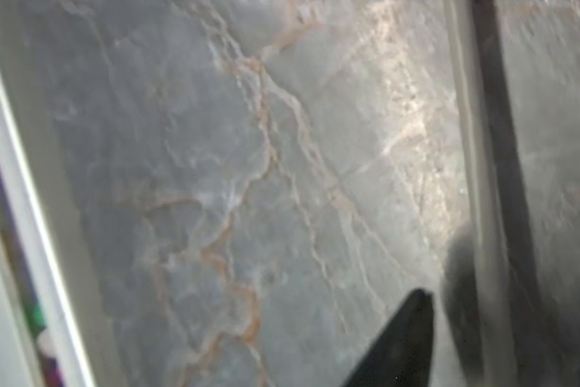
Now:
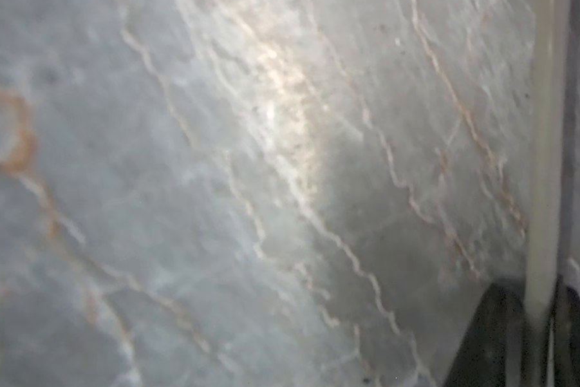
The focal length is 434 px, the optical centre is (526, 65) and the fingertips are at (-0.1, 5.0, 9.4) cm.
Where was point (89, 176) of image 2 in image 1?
[285, 349]
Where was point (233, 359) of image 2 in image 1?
out of view
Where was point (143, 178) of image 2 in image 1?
[315, 355]
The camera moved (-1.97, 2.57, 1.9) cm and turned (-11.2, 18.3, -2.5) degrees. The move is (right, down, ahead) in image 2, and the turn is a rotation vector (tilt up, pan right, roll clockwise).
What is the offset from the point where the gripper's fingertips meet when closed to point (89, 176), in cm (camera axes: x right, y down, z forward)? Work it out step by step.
Match in image 1: (285, 349)
Lens distortion: small, but non-square pixels can throw off triangulation
Depth by eye ~ 7.7 cm
Right of the camera ~ -7.7 cm
Down from the camera ~ 1.8 cm
Offset = (right, down, depth) - fingertips = (-7.7, 1.8, 7.7) - (-0.1, 5.0, 9.4) = (-7.6, -3.2, -1.7) cm
Between the fingers? no
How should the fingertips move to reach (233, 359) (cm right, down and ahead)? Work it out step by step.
Match in image 1: out of view, so can't triangulate
Depth by eye ~ 8.7 cm
Right of the camera ~ -5.9 cm
Down from the camera ~ 5.6 cm
Offset = (right, down, depth) - fingertips = (-5.9, 5.6, 8.7) - (-0.1, 5.0, 9.4) = (-5.8, 0.6, -0.7) cm
Between the fingers? no
